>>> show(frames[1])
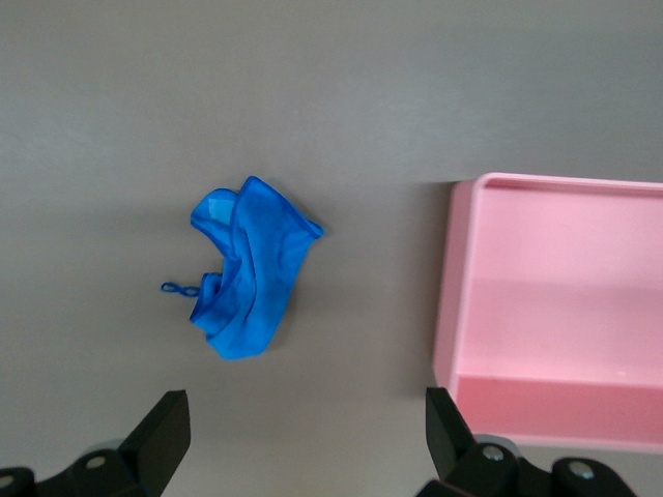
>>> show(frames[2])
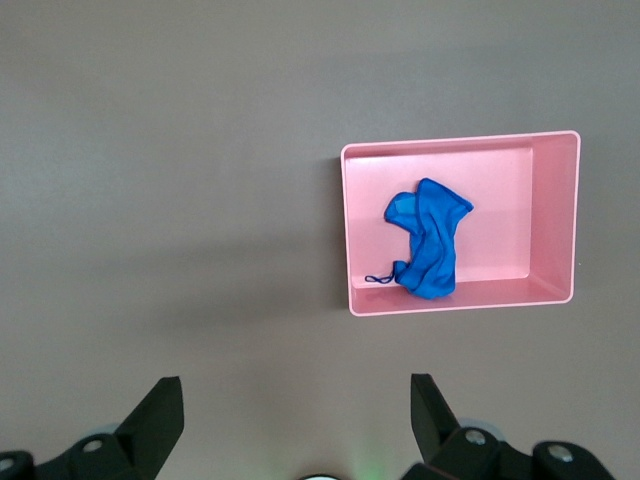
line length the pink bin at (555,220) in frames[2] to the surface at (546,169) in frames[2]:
79 mm
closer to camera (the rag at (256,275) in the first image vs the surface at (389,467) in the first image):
the rag at (256,275) in the first image
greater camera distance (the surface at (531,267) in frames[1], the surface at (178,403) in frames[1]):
the surface at (531,267) in frames[1]
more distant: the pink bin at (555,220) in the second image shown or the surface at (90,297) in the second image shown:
the surface at (90,297) in the second image shown
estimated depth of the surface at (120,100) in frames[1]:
398 mm
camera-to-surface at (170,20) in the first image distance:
382 mm
